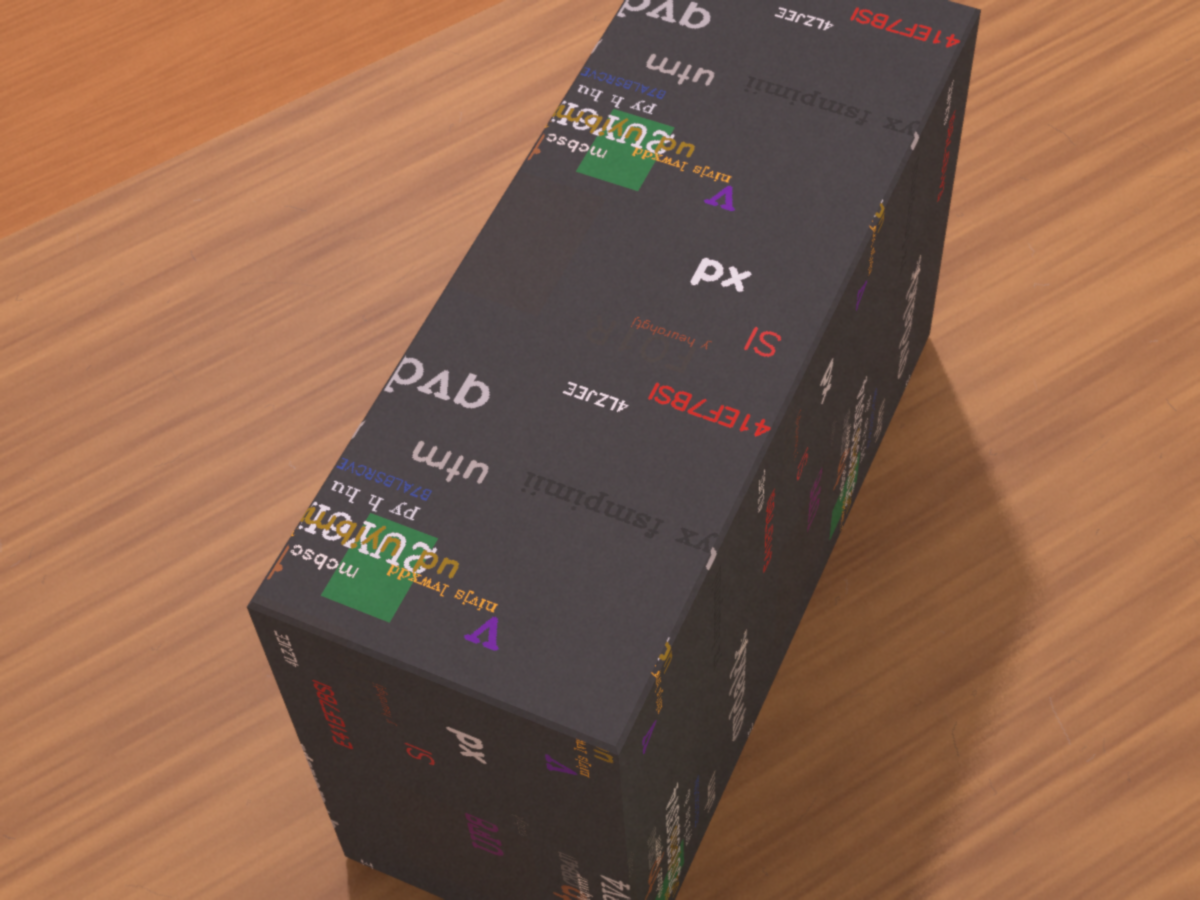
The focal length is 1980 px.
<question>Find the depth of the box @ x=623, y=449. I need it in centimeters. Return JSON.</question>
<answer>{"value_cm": 30.4}</answer>
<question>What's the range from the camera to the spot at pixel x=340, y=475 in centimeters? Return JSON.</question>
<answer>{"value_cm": 30.4}</answer>
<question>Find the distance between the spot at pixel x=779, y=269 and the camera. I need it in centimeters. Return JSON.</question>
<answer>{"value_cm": 32.3}</answer>
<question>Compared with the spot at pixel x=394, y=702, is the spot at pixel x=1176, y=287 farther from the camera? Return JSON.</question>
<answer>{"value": true}</answer>
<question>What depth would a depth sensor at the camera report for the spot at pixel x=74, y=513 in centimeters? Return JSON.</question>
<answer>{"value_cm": 41.9}</answer>
